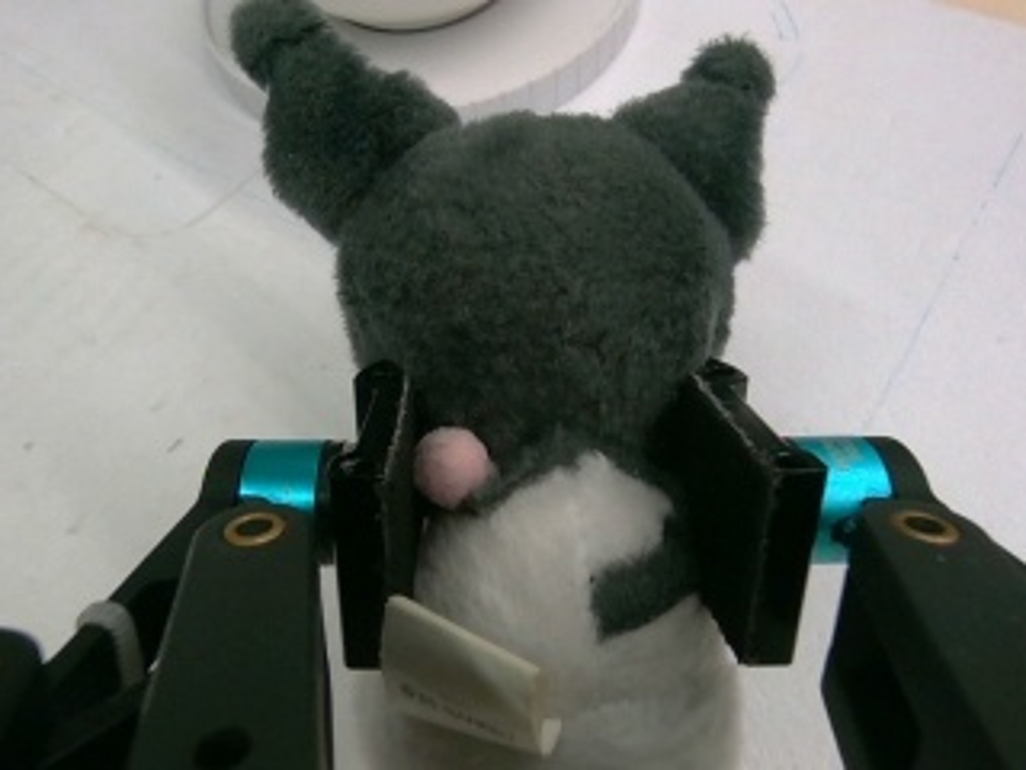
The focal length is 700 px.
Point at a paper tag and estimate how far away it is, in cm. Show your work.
Position in the image: (463, 684)
Endpoints: (382, 643), (560, 732)
Apparent size = √((560 - 382)² + (732 - 643)²) = 199 px
Physical size ≈ 2.1 cm
Distance = focal length · physical size / apparent size = 700 · 2.1 / 199 = 7.4 cm
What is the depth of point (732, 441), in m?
0.075
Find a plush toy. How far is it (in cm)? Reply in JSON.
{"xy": [543, 235], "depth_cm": 7.4}
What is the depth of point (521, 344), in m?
0.075
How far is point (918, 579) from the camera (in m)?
0.060
